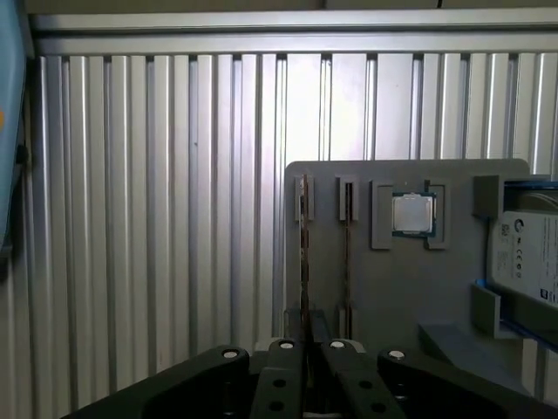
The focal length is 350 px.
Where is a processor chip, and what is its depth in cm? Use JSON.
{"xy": [411, 214], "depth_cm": 28.6}
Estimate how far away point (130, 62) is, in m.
0.307
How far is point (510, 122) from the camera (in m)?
0.291
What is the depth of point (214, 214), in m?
0.311
